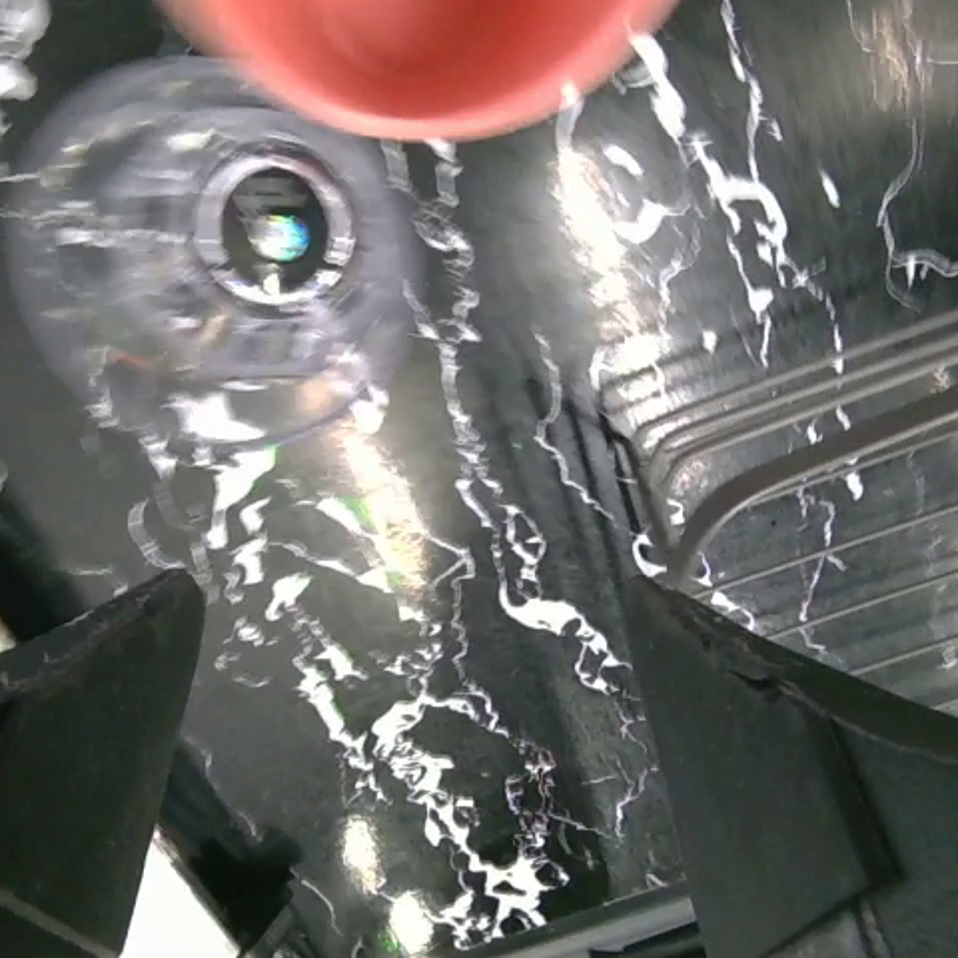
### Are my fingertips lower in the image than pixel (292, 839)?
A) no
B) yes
A)

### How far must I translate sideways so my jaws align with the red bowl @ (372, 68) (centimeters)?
left: 1.5 centimeters

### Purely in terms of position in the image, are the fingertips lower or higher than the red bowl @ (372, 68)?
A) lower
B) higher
A)

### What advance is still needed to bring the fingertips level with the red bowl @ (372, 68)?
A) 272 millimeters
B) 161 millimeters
B)

